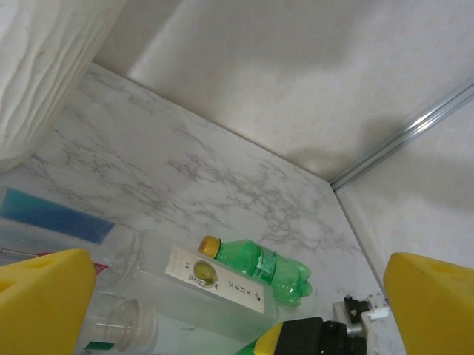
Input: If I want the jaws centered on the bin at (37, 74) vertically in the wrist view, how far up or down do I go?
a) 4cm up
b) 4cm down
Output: a
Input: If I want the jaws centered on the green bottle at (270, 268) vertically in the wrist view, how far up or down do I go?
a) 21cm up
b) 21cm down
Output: b
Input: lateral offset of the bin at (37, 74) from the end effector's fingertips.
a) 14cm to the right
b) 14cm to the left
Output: b
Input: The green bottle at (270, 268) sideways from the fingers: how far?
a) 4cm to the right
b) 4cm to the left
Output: a
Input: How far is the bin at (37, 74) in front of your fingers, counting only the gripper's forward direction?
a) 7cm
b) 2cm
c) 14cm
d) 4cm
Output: c
